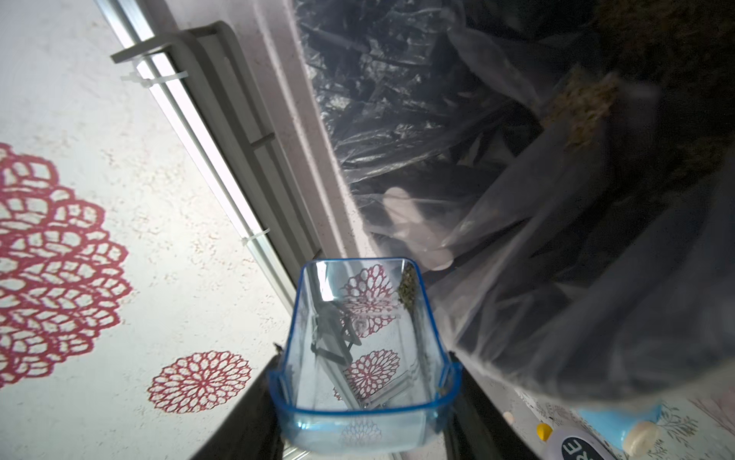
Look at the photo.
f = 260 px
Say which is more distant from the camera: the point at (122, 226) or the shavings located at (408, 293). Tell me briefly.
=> Probably the point at (122, 226).
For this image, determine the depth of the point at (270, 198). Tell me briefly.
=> About 25.6 centimeters from the camera.
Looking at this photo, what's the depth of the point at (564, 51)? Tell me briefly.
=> Depth: 16.4 centimeters.
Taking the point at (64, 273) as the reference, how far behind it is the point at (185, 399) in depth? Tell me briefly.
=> My estimate is 17.8 centimeters.
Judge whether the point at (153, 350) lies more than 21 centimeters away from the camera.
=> Yes
